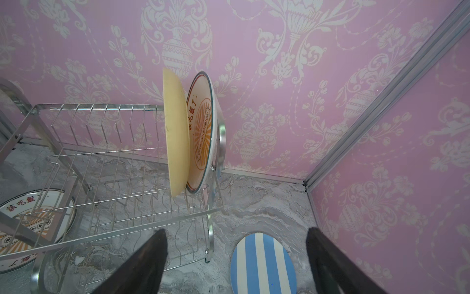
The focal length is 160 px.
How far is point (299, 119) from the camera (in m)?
0.565
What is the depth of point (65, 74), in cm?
47.3
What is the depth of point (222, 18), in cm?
38.0
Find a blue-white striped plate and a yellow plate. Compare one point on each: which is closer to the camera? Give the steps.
Blue-white striped plate: pixel (262, 265), depth ≈ 50.5 cm
Yellow plate: pixel (177, 129), depth ≈ 19.9 cm
Comparison: 19.9 < 50.5
Answer: yellow plate
